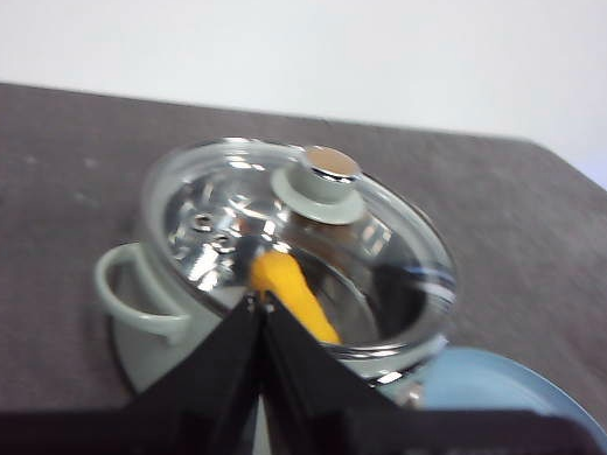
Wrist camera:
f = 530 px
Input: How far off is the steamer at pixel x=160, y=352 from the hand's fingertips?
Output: 22.3 centimeters
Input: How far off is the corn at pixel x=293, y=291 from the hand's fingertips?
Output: 27.4 centimeters
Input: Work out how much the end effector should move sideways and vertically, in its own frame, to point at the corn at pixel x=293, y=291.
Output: right by 2.6 centimeters / down by 13.3 centimeters
